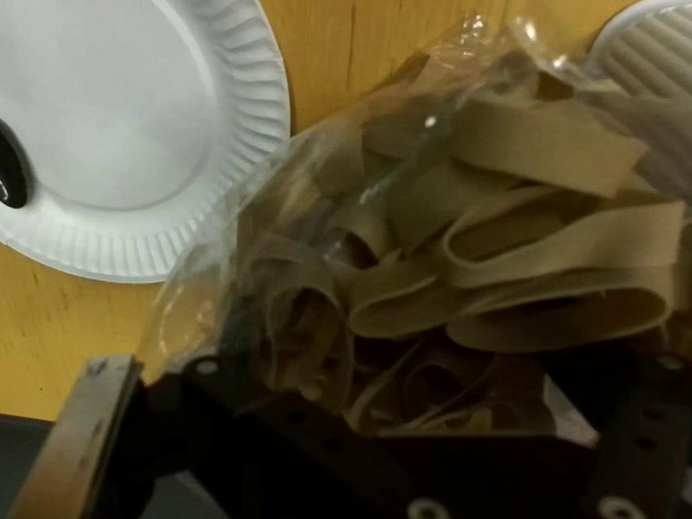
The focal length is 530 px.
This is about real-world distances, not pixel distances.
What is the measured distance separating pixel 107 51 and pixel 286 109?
93 millimetres

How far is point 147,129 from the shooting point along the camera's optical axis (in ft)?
0.884

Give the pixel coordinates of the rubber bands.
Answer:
(564, 249)

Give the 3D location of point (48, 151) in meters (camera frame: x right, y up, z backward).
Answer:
(-0.166, 0.061, -0.283)

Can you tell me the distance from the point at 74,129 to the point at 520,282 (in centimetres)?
25.2

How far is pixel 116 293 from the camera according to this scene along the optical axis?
1.119 ft

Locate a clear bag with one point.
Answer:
(376,208)

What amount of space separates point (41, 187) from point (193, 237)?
0.096 m

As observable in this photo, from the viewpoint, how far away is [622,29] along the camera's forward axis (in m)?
0.214

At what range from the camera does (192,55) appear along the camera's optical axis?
0.245 metres

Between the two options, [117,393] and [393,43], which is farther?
[393,43]

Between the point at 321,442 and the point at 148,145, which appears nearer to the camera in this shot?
the point at 321,442

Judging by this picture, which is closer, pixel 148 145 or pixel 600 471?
pixel 600 471

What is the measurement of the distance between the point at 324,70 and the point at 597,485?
0.694 ft

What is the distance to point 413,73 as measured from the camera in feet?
0.773

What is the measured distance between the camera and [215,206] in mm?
284

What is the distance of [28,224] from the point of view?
305mm

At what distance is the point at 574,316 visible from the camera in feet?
0.404

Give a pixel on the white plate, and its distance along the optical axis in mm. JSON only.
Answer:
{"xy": [117, 145], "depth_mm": 276}

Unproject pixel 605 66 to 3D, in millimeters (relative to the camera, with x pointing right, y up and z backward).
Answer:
(101, 75, -215)
